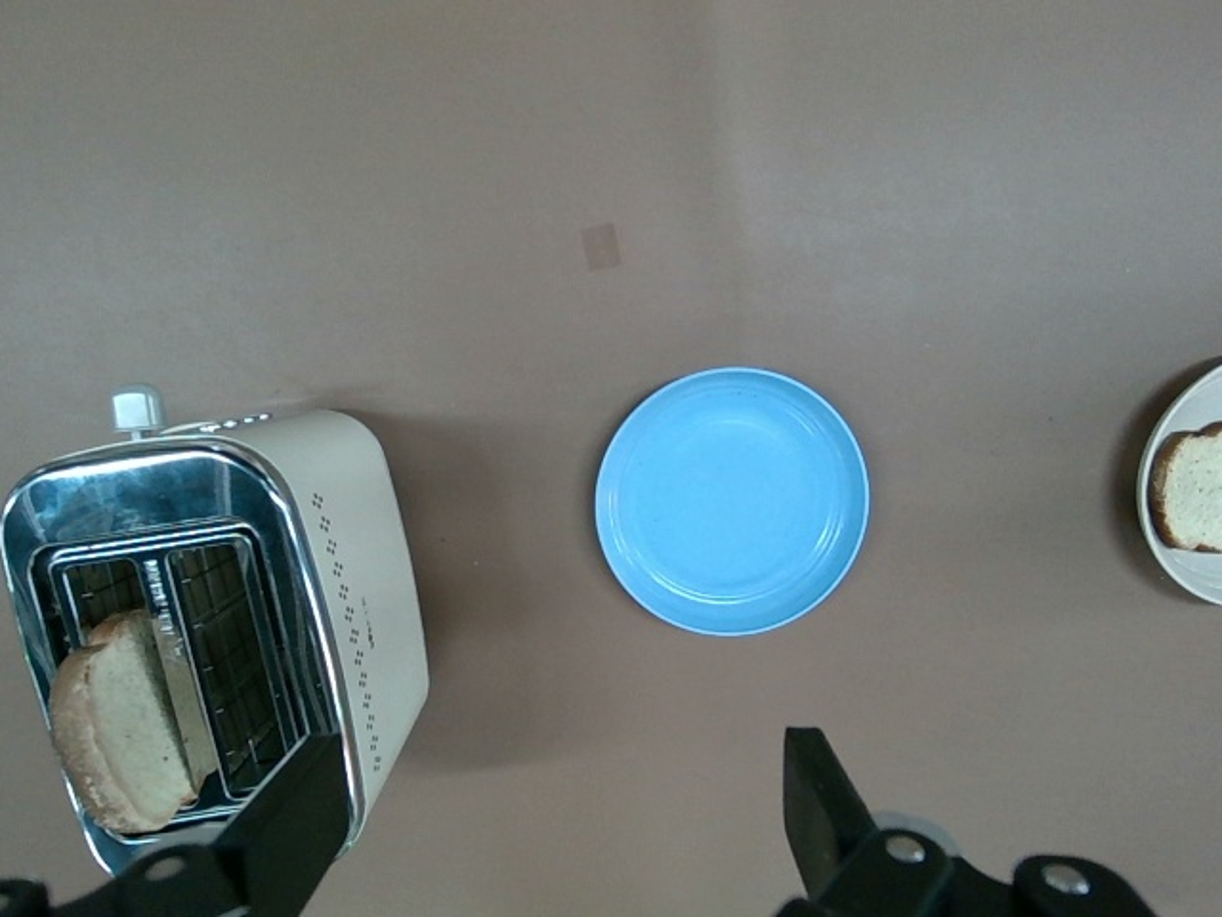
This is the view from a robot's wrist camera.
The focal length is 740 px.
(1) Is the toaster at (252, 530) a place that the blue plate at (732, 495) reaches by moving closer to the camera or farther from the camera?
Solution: closer
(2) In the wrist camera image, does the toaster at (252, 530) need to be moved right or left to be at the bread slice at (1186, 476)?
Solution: right
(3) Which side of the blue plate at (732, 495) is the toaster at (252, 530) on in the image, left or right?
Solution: left
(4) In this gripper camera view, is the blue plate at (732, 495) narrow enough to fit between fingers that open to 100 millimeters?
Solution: No
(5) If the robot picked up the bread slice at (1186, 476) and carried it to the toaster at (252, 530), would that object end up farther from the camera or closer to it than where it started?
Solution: closer
